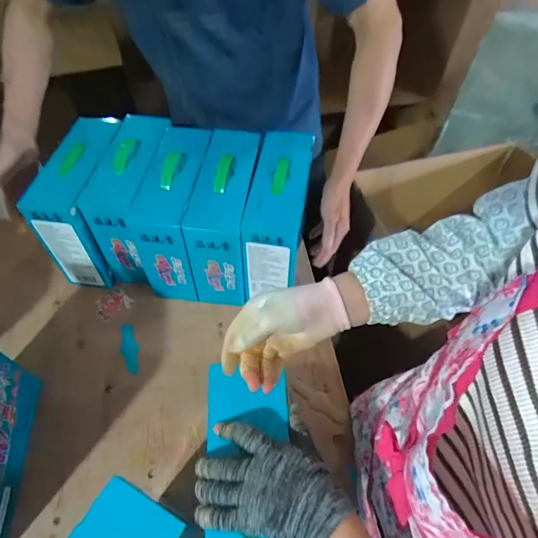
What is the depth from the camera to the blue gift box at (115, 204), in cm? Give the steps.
Edge pixels: (139, 115), (115, 278)
Actual size across the view ~ 33.5 cm
Size in the image = sqrt((139 - 115)**2 + (278 - 115)**2) = 165 px
Focal length ~ 380 px
Depth = focal length * actual size / size in the image = 380 * 33.5 / 165 = 77.2 cm
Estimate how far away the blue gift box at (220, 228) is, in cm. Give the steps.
Edge pixels: (226, 130), (209, 303)
Actual size across the view ~ 34.5 cm
Size in the image = sqrt((226 - 209)**2 + (303 - 130)**2) = 174 px
Depth = focal length * actual size / size in the image = 380 * 34.5 / 174 = 75.3 cm
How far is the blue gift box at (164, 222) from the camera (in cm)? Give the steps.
Edge pixels: (173, 126), (159, 295)
Actual size across the view ~ 34.1 cm
Size in the image = sqrt((173 - 159)**2 + (295 - 126)**2) = 170 px
Depth = focal length * actual size / size in the image = 380 * 34.1 / 170 = 76.2 cm
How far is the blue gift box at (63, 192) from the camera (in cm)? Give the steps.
Edge pixels: (81, 118), (73, 284)
Actual size across the view ~ 34.4 cm
Size in the image = sqrt((81 - 73)**2 + (284 - 118)**2) = 166 px
Depth = focal length * actual size / size in the image = 380 * 34.4 / 166 = 78.7 cm
